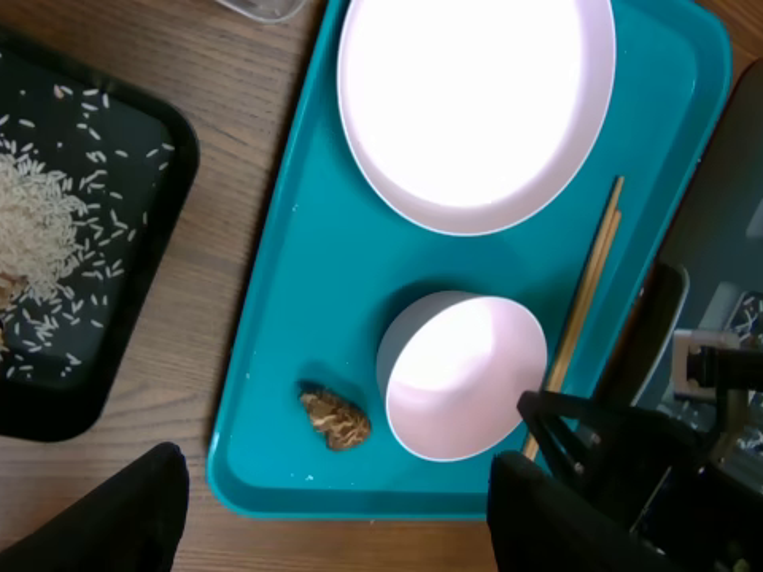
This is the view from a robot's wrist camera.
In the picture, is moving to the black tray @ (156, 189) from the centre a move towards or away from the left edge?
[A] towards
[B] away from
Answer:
[A] towards
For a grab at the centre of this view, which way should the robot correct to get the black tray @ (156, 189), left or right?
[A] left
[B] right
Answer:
[A] left
